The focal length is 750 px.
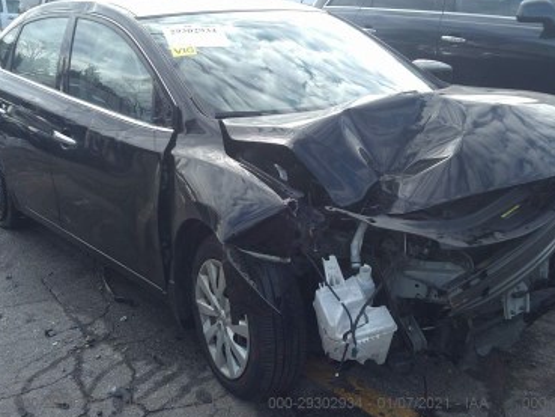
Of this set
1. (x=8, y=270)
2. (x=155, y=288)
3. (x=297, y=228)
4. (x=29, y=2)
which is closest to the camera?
(x=297, y=228)

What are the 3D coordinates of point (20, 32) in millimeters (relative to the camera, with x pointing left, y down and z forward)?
(1820, -1245, 5268)

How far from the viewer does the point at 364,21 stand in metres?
7.56

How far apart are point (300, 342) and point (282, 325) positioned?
0.38 ft

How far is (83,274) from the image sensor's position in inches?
191

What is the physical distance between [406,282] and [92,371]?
173 centimetres

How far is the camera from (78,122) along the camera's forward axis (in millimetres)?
4133

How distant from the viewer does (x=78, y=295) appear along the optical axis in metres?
4.55

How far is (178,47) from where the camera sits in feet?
12.5

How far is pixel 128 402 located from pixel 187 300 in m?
0.54

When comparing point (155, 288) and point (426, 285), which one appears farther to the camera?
point (155, 288)

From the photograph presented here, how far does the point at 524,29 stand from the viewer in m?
6.40

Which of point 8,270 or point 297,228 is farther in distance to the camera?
point 8,270

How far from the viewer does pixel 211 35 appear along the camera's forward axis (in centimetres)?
397

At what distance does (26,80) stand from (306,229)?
290 centimetres

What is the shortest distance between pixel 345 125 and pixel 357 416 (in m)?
1.25

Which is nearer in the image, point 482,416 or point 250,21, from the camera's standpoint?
point 482,416

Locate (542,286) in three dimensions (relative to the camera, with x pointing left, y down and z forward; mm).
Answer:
(-1182, 350, 3370)

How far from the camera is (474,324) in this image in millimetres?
3050

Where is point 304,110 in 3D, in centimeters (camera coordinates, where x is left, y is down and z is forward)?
(-13, -47, 361)

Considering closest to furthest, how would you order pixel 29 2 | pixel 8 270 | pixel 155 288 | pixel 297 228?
pixel 297 228
pixel 155 288
pixel 8 270
pixel 29 2

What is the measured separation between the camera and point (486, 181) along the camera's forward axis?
9.18ft

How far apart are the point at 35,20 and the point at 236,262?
9.75 feet
